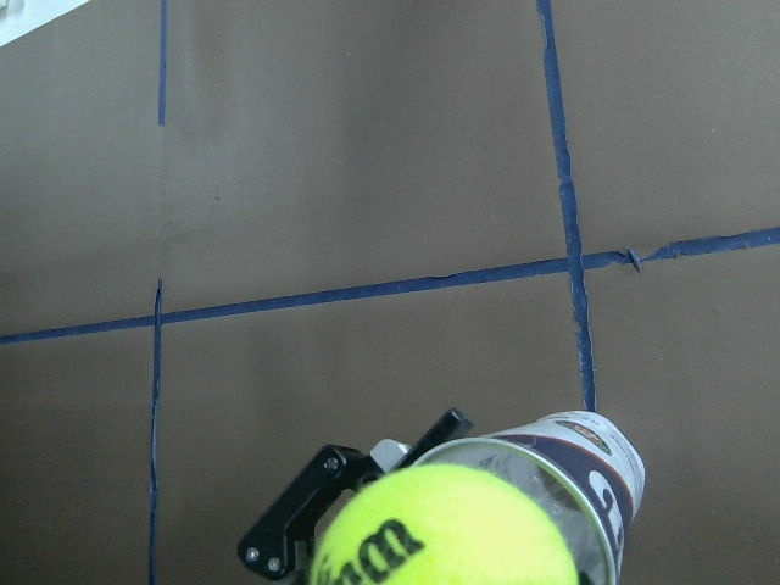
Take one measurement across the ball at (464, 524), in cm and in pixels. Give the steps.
Physical size ≈ 5.1 cm
Endpoints: (330, 524), (553, 524)
Size in the image = 553 − 330 = 223 px
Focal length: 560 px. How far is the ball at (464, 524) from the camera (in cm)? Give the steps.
Depth = focal length × physical size / size in the image = 560 × 5.1 / 223 = 12.8 cm
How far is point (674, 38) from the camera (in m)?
0.38
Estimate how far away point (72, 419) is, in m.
0.60
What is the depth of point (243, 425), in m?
0.50
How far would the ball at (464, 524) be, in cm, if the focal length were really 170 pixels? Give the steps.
Depth = focal length × physical size / size in the image = 170 × 5.1 / 223 = 3.9 cm
